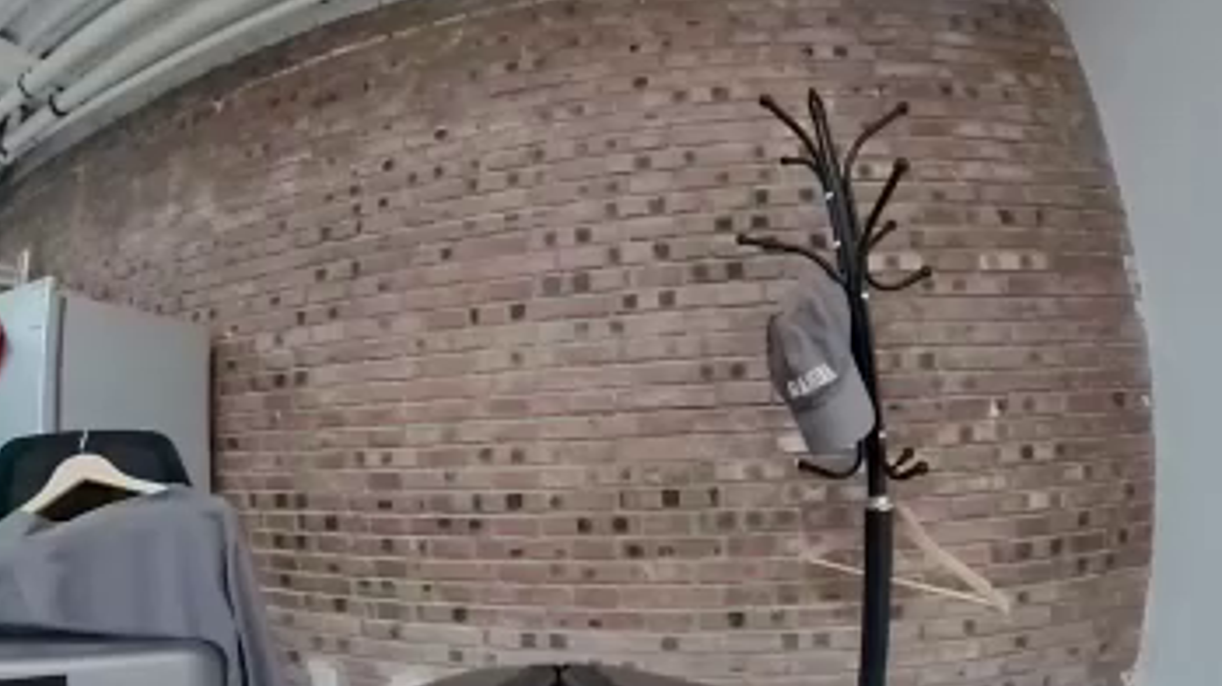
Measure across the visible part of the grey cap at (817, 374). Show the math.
Real size ≈ 26.6 cm
Edge pixels: (798, 293), (837, 453)
Size in pixels = √((837 − 798)² + (453 − 293)²) = 165 px
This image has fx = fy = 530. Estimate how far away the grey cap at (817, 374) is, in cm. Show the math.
Depth = focal length × real size / size in pixels = 530 × 26.6 / 165 = 85.4 cm
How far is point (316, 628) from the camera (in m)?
1.409
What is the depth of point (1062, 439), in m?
1.063
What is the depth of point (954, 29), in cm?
115.7
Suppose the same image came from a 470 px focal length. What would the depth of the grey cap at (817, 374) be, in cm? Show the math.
Depth = focal length × real size / size in pixels = 470 × 26.6 / 165 = 75.8 cm
